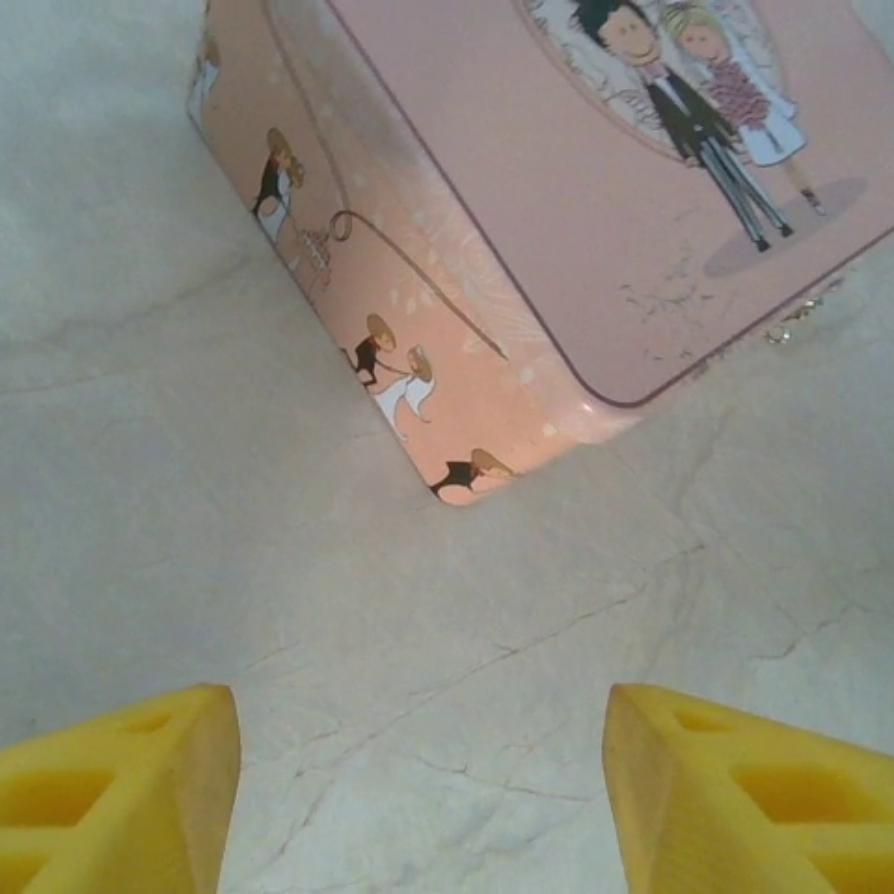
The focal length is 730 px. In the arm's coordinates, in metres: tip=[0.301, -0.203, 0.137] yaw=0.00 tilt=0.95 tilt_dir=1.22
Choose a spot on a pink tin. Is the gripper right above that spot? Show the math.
Pink tin: pixel (531, 203)
Going straight down, the gripper lands at: (226, 749)
Error right in the image ≈ 0.044 m
Error up in the image ≈ 0.122 m
Image right, in the arm's axes = (cos(yaw), sin(yaw)) = (cos(0.00), sin(0.00)) = (1.000, 0.000)
Image up, in the arm's axes = (-sin(yaw), cos(yaw)) = (0.000, 1.000)
Move = error right × image right + error up × image up = 0.044 × (1.000, 0.000) + 0.122 × (0.000, 1.000) = (0.044, 0.122) m
Goal = tip + move = (0.301, -0.203) + (0.044, 0.122) = (0.345, -0.081) m
Distance to move = √(0.044² + 0.122²) = 0.130 m
Lined up (within 0.02 m)? 0.130 ≥ 0.02, so no
